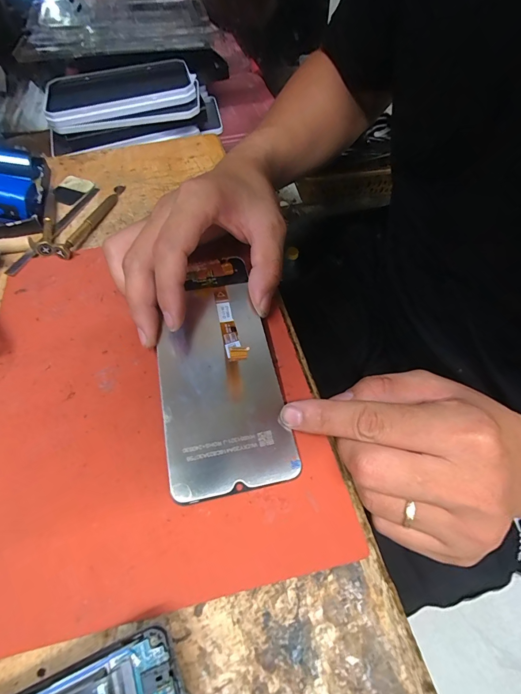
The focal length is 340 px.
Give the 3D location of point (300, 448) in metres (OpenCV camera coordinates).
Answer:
(0.022, 0.056, 0.197)

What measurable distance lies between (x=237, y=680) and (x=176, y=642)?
1.17 inches

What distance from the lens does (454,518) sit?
17.1 centimetres

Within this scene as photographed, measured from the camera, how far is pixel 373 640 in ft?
0.537

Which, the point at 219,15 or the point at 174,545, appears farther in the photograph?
the point at 219,15

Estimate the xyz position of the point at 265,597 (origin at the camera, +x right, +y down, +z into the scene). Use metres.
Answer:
(0.002, 0.117, 0.170)

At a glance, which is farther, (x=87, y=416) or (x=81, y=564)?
(x=87, y=416)

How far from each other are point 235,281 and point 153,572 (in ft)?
0.580

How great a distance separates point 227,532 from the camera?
0.582ft

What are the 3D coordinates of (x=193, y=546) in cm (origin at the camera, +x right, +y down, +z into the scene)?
(-3.4, 9.8, 17.3)

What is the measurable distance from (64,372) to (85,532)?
0.321ft

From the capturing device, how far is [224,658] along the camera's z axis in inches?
6.21

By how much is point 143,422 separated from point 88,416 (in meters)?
0.035

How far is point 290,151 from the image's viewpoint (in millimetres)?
291

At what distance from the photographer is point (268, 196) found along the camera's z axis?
23.6 cm

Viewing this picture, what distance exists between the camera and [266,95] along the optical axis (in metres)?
0.503

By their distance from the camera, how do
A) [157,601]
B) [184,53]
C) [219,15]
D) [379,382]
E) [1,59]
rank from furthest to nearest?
[1,59], [219,15], [184,53], [379,382], [157,601]

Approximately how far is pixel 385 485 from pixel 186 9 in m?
0.694

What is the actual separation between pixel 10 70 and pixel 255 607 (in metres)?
0.987

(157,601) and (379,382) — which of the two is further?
(379,382)

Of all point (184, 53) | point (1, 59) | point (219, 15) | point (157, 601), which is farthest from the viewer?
point (1, 59)

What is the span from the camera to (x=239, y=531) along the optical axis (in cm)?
17.8

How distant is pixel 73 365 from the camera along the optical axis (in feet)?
0.729
